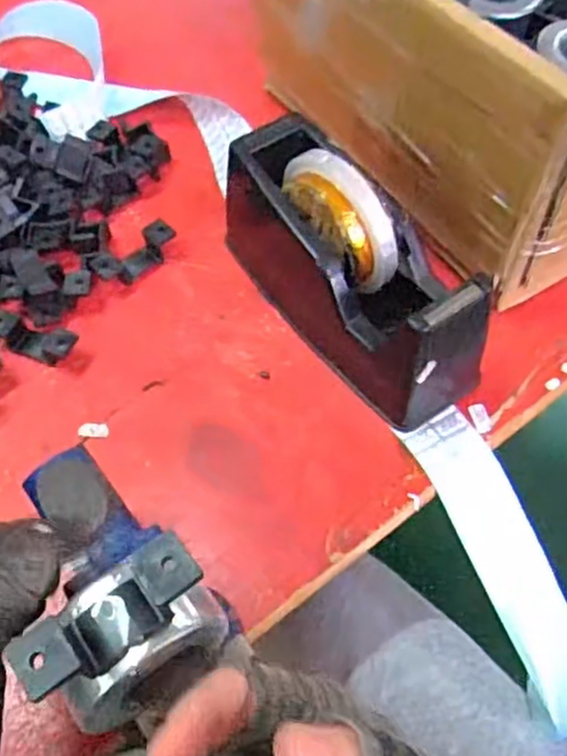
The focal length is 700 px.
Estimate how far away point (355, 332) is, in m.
0.407
